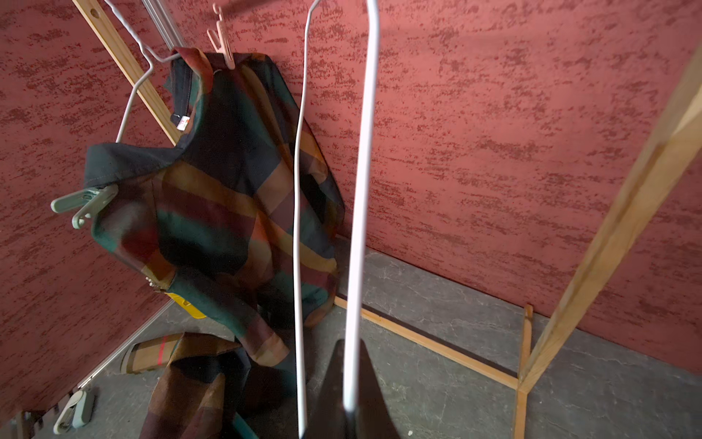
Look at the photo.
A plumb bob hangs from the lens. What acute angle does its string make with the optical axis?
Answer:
Roughly 48°.
